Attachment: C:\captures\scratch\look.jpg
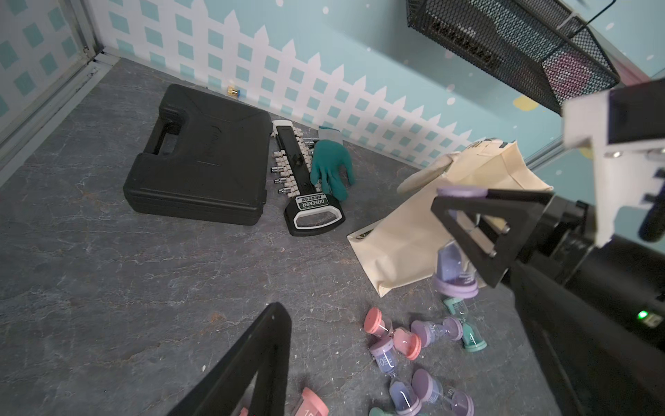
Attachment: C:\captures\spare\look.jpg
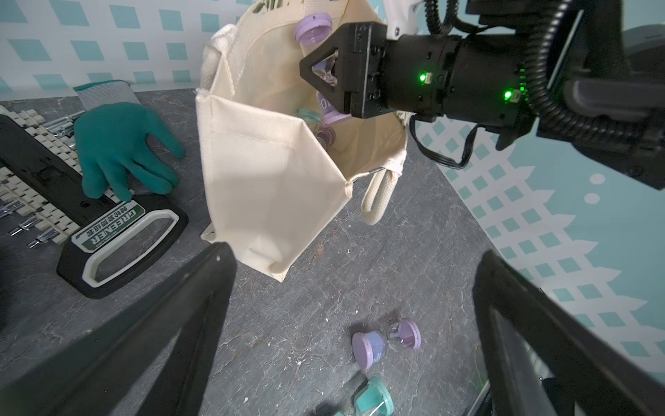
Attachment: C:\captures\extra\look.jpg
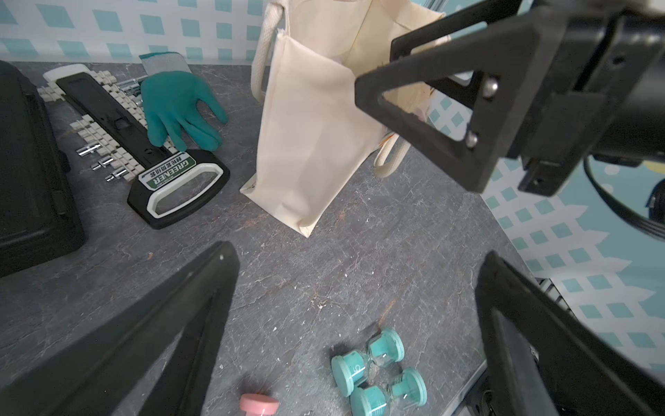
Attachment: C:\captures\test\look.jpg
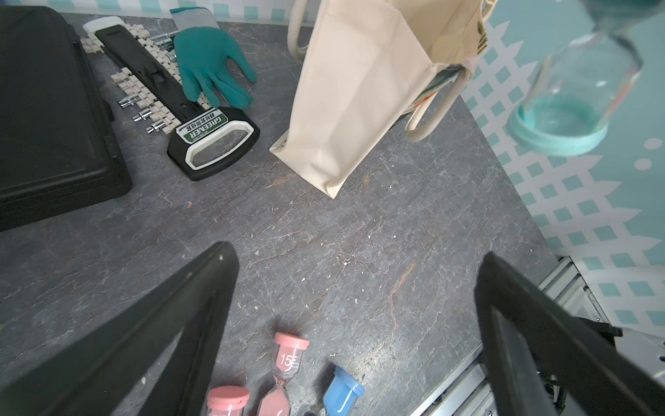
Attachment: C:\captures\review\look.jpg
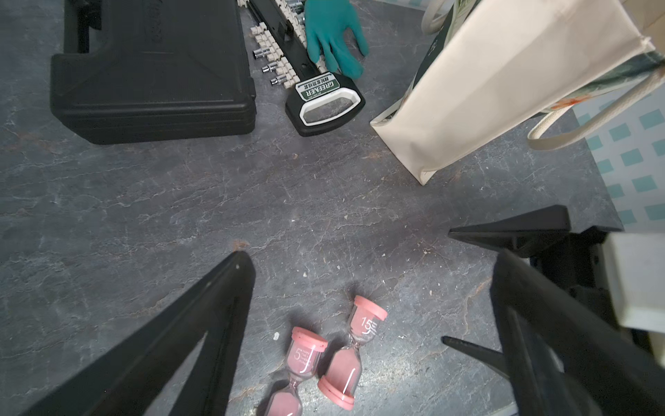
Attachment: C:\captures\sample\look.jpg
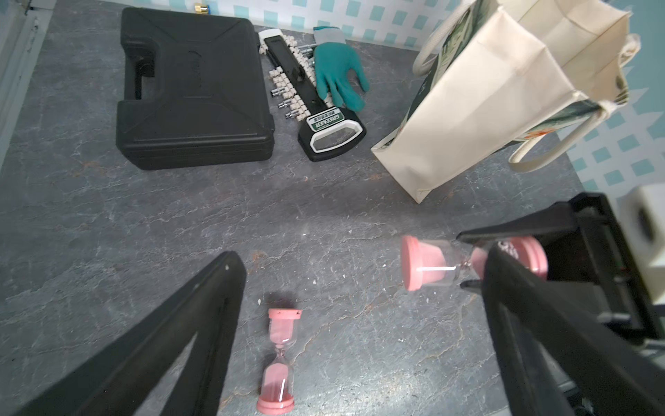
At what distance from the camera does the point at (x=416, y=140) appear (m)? 0.341 meters
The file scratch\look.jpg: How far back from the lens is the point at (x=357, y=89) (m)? 0.551 meters
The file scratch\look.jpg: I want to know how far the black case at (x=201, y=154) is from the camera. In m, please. 0.379 meters
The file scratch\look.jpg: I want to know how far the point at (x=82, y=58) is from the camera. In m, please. 0.407 meters
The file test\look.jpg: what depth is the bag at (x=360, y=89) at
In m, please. 0.242 meters
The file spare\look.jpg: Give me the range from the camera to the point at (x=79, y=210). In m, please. 0.290 meters
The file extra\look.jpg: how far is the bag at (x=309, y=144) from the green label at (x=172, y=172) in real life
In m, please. 0.225 meters
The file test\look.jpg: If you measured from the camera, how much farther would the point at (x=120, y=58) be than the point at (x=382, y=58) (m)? 0.137 meters
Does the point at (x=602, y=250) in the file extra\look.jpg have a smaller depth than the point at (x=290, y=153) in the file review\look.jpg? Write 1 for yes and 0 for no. 0
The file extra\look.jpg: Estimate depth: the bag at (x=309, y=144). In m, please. 0.241 meters
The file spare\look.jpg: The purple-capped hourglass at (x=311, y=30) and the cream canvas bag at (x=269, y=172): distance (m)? 0.172 meters
